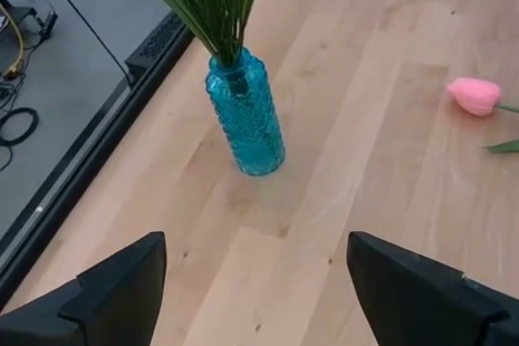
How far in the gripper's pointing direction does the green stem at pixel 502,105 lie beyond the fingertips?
10.4 inches.
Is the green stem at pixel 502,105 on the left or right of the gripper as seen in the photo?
Pretty sure it's right.
